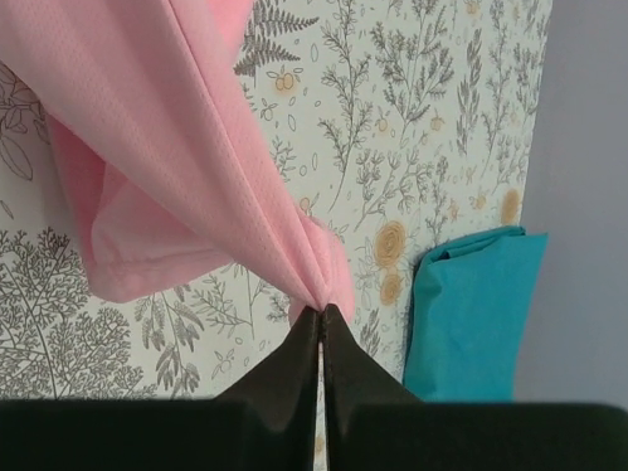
- Report the depth difference of pixel [358, 137] with respect to pixel [101, 388]. Answer in mm.
- 90 mm
- Report the depth difference of pixel [570, 389] with respect to pixel [35, 170]. Answer in mm.
- 353 mm
- How much distance lies between pixel [35, 170] and pixel [199, 427], point to point (mm)?
- 222 mm
- Where along the depth axis is pixel [388, 354], counting from the camera (mm)?
- 436 mm
- Next: depth of pixel [573, 263] minus depth of pixel [199, 427]. Answer in mm.
- 514 mm
